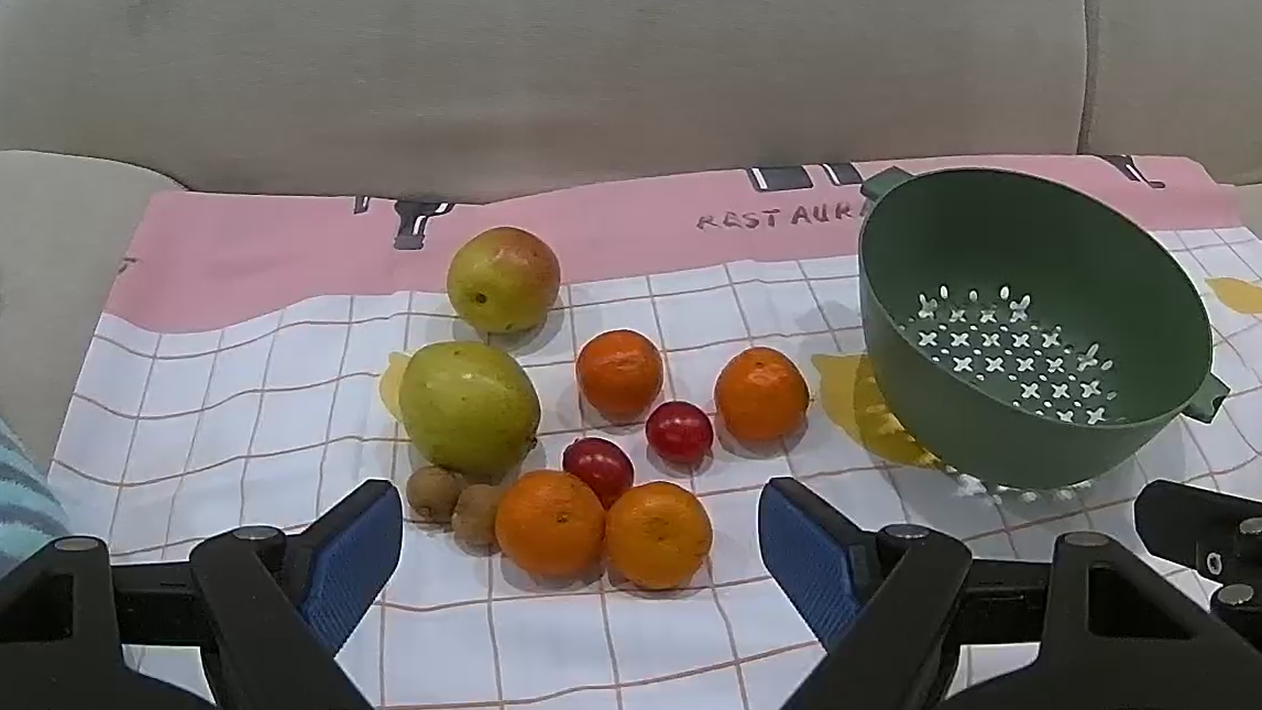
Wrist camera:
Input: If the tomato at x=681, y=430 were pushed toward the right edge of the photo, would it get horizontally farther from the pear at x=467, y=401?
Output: yes
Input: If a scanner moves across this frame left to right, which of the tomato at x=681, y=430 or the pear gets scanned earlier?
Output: the pear
